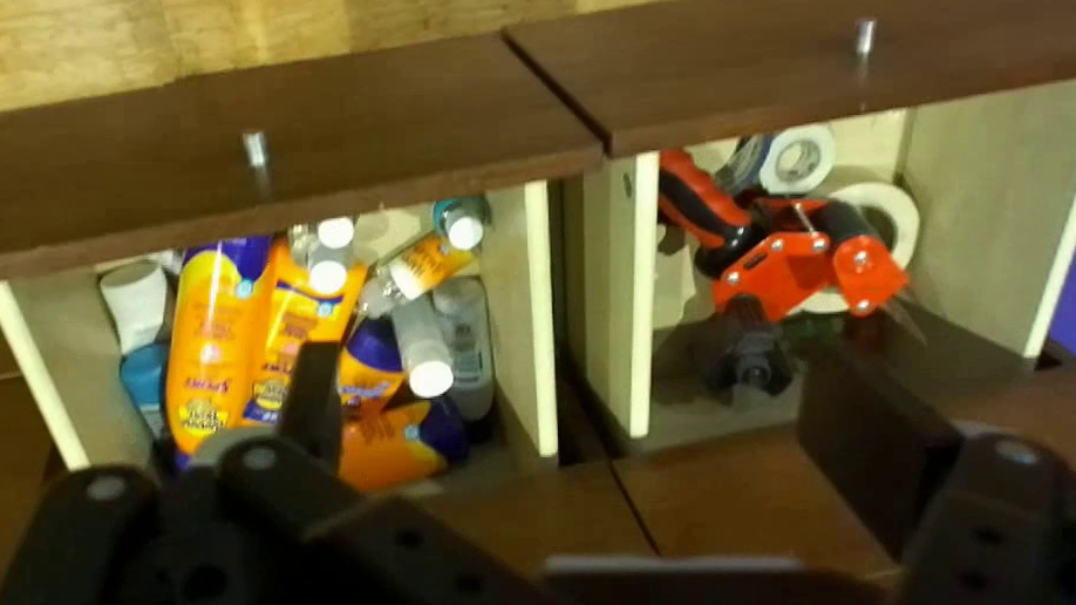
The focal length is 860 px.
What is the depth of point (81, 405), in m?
0.51
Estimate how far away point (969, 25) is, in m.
0.52
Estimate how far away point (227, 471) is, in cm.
11.3
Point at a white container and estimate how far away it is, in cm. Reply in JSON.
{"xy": [460, 301], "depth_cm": 63.4}
